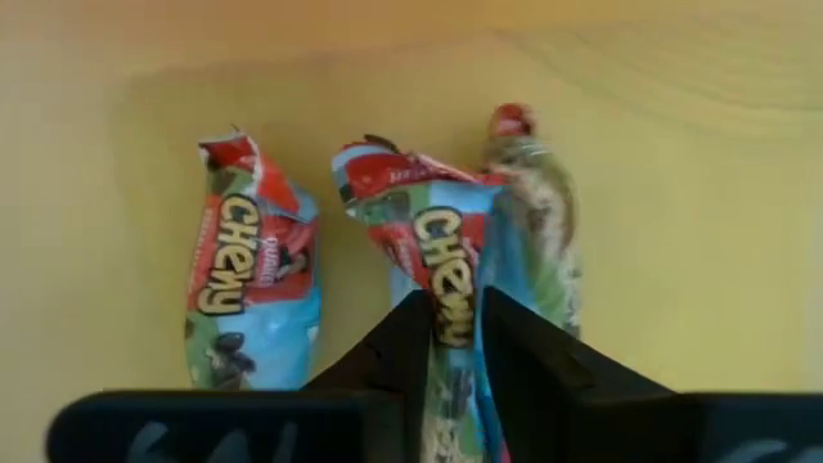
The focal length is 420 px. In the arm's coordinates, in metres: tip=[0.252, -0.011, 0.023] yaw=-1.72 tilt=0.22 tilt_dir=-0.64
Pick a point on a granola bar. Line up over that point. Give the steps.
Granola bar: pixel (444, 252)
Spot straight below the gripper: (453, 303)
Offset right in the picture ≈ -0.003 m
Offset up in the picture ≈ 0.015 m
Picture right, in the arm's axes = (cos(yaw), sin(yaw)) = (cos(-1.72), sin(-1.72)) = (-0.149, -0.989)
Picture up, in the arm's axes = (-sin(yaw), cos(yaw)) = (0.989, -0.149)
Move = offset right × picture right + offset up × picture up = -0.003 × (-0.149, -0.989) + 0.015 × (0.989, -0.149) = (0.015, 0.001) m
Goal = tip + move = (0.252, -0.011) + (0.015, 0.001) = (0.267, -0.010) m
Distance to move = √(0.015² + 0.001²) = 0.015 m
Lined up to begin with (within 0.02 m)? 0.015 < 0.02, so yes
